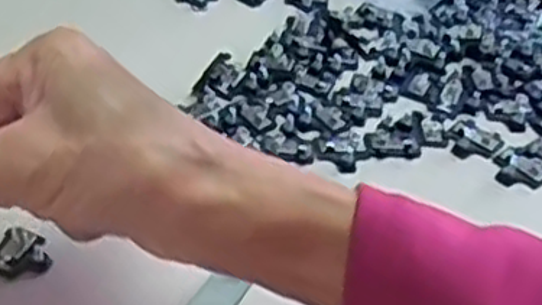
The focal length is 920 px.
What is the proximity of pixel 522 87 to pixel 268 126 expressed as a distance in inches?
5.27

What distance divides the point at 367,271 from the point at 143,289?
10.1cm

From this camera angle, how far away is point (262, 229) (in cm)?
27.6

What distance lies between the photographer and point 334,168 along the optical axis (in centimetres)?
41.6

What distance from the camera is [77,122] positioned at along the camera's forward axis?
279mm

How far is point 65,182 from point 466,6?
31.1 cm

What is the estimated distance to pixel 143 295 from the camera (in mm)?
344

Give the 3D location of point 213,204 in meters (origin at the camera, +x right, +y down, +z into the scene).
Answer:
(-0.017, 0.015, 0.271)

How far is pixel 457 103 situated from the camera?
1.503 ft

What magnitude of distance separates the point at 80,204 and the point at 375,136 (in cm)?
18.7

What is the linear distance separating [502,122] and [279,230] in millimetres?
211

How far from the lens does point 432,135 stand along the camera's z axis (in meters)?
0.44

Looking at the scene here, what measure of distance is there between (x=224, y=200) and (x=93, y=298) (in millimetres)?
101

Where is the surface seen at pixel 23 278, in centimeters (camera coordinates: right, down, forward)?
(-9.5, 4.8, 34.6)

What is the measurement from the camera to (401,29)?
495 mm

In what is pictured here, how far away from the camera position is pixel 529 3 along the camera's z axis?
20.87 inches

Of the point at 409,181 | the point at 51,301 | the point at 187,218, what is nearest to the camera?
the point at 187,218

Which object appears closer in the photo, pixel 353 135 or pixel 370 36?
pixel 353 135

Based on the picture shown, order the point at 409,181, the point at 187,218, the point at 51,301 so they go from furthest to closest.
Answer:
the point at 409,181 > the point at 51,301 > the point at 187,218

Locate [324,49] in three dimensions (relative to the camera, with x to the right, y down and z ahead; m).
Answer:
(0.027, -0.052, 0.473)

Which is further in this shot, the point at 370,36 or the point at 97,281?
the point at 370,36

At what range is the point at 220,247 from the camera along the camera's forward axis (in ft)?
0.93
